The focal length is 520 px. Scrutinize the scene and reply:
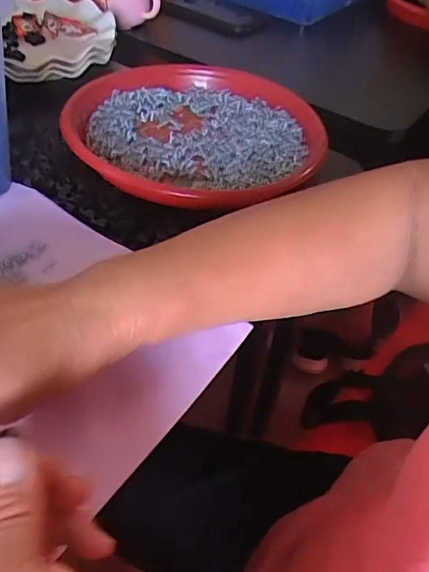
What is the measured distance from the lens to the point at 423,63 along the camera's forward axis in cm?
78.6

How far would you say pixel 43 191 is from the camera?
429 mm

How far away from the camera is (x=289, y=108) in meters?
0.528

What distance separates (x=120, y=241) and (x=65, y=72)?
0.249m

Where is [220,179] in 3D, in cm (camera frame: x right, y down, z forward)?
(0.5, -9.2, 45.0)

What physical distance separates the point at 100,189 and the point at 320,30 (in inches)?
18.17

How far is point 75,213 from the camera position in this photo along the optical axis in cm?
41.1

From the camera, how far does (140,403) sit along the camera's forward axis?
29.9cm

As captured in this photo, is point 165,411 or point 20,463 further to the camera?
point 165,411

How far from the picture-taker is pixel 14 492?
191mm

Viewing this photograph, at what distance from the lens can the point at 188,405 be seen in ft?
1.020

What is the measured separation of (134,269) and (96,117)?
27.7 centimetres

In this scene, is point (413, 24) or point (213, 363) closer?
point (213, 363)

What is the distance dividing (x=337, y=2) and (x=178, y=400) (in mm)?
734

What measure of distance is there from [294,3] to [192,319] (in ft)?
2.118

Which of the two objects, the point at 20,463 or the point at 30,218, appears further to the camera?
the point at 30,218

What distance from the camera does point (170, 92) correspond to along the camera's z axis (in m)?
0.554

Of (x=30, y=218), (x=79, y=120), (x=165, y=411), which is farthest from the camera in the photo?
(x=79, y=120)

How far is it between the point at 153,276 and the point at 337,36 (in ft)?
1.955

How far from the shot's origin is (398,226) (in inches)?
12.34

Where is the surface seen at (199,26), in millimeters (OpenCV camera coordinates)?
(-22, -358, 717)

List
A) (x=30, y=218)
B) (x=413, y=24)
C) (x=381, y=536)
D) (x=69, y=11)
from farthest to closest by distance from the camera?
(x=413, y=24) → (x=69, y=11) → (x=30, y=218) → (x=381, y=536)

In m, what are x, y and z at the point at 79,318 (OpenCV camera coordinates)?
(-0.069, 0.016, 0.262)
